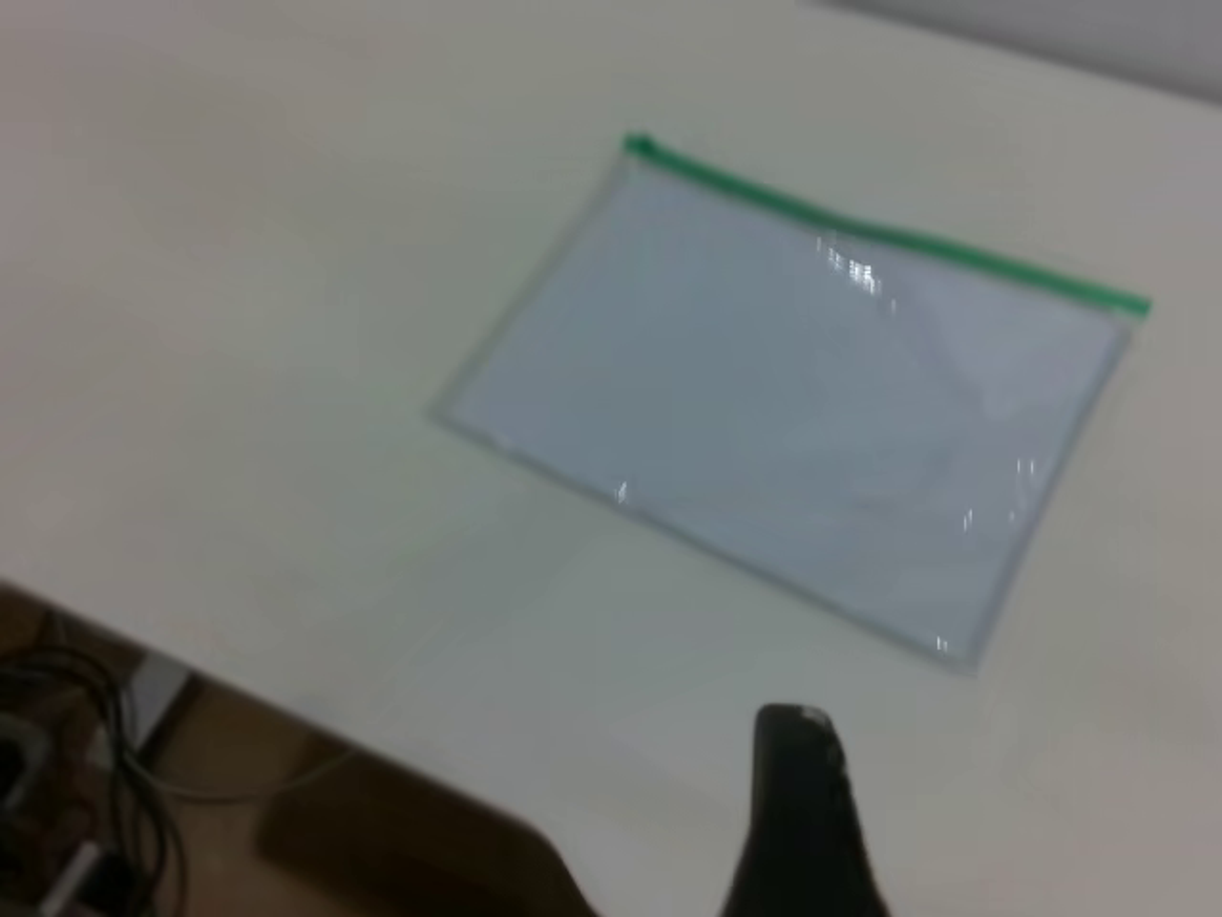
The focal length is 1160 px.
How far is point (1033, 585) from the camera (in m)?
0.568
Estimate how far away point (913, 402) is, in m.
0.624
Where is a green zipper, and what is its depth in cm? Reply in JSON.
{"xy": [638, 144], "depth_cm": 73.1}
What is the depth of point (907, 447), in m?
0.611
